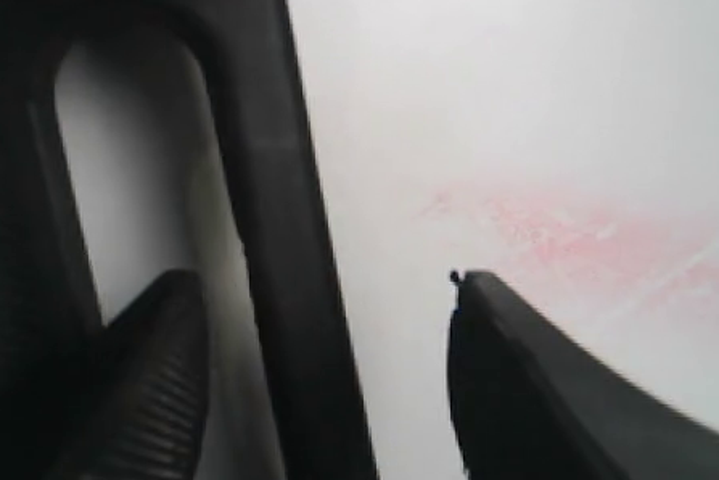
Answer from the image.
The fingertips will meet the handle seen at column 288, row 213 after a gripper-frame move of 0.6 centimetres to the left, 2.4 centimetres up and 0.1 centimetres forward.
